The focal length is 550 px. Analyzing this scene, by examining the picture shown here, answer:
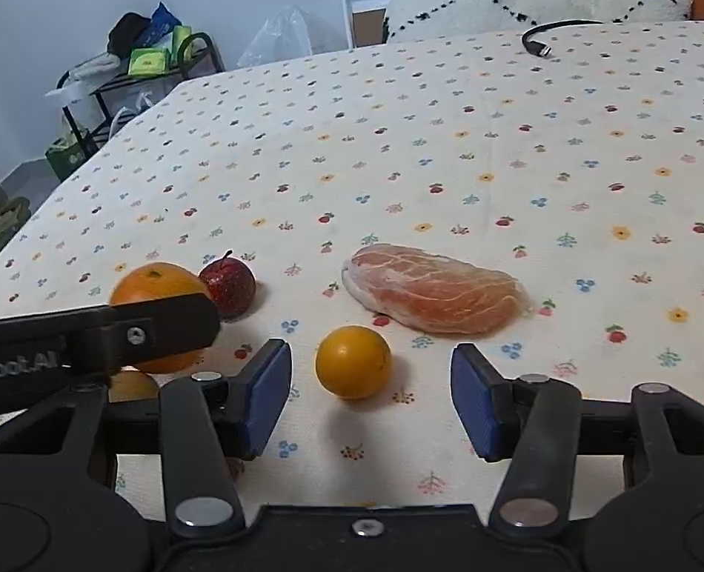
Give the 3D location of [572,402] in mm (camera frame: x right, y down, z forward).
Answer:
(37, 21, 88)

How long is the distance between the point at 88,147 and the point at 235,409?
7.061ft

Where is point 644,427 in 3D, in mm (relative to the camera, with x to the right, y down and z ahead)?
(45, 23, 76)

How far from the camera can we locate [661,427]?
74mm

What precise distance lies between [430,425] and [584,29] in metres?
0.368

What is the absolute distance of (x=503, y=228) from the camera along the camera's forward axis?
0.233m

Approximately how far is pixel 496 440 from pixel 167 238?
0.794 feet

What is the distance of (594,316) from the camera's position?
186mm

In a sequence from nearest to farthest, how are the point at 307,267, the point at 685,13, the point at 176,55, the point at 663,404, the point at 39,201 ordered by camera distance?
the point at 663,404, the point at 307,267, the point at 685,13, the point at 176,55, the point at 39,201

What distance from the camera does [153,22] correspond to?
161.7 centimetres

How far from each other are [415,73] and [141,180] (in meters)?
0.213

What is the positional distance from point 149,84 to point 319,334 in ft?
5.821

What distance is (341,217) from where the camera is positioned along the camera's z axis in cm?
27.1

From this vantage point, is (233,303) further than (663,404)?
Yes

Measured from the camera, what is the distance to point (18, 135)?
2.253 metres

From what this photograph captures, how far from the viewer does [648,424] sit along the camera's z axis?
0.251ft

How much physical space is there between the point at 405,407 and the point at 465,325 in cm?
3.5

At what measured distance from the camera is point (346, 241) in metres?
0.254

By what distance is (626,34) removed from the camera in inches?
14.34

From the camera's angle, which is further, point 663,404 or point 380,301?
point 380,301

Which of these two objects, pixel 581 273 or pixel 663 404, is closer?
pixel 663 404

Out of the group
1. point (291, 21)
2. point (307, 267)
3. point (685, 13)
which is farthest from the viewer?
point (291, 21)

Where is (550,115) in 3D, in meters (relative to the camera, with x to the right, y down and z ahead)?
(0.115, -0.097, 0.295)
